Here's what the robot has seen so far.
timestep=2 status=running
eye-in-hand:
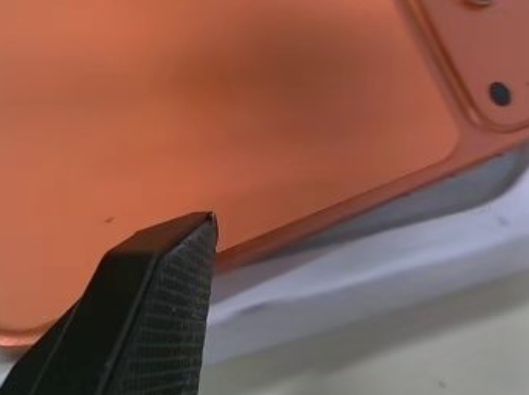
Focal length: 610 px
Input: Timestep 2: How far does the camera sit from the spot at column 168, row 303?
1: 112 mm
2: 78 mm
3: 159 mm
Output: 2: 78 mm
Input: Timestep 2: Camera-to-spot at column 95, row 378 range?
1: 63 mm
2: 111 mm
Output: 1: 63 mm
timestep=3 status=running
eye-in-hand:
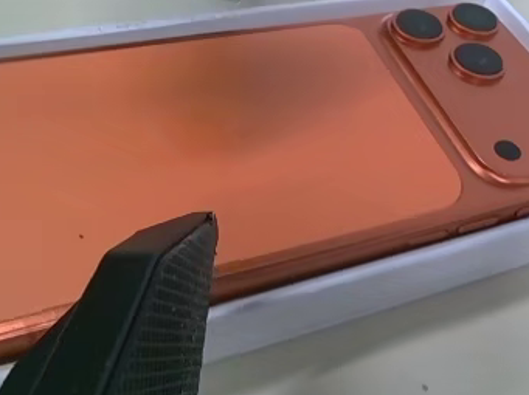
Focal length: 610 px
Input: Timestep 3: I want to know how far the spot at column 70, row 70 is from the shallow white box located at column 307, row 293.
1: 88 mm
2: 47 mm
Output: 1: 88 mm
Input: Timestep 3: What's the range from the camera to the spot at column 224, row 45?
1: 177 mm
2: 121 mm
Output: 1: 177 mm
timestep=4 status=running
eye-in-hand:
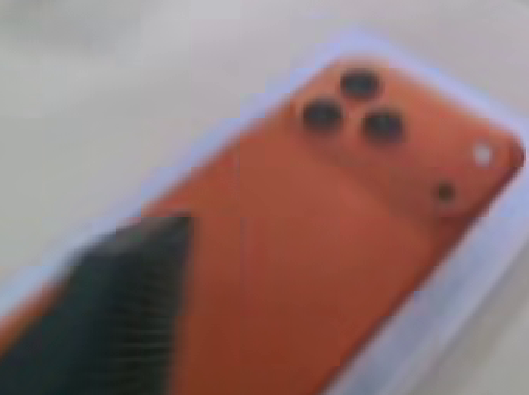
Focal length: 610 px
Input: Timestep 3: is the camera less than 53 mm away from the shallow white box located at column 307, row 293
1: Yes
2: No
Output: 2: No
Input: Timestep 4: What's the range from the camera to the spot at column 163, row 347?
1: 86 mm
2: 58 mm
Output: 1: 86 mm
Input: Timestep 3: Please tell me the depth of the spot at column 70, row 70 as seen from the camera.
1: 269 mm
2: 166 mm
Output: 2: 166 mm
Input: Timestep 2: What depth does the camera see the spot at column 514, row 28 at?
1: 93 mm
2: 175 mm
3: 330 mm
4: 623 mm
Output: 2: 175 mm
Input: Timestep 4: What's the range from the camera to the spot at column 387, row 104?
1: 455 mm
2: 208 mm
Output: 2: 208 mm
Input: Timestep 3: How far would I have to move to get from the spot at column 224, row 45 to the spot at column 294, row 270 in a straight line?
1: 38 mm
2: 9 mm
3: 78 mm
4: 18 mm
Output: 3: 78 mm
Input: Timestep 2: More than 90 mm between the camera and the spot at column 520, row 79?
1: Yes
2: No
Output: 1: Yes
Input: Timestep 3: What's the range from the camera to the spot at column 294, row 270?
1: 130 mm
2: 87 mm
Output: 1: 130 mm
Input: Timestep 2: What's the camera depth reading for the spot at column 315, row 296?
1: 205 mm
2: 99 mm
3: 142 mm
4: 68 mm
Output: 3: 142 mm
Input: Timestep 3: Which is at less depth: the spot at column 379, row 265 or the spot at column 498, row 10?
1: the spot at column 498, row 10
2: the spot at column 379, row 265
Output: 2: the spot at column 379, row 265
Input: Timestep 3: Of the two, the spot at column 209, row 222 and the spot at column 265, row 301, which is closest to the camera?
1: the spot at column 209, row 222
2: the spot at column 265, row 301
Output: 1: the spot at column 209, row 222
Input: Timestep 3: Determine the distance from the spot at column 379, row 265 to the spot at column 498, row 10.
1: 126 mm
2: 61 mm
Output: 1: 126 mm
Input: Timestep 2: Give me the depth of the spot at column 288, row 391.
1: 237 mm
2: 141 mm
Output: 2: 141 mm
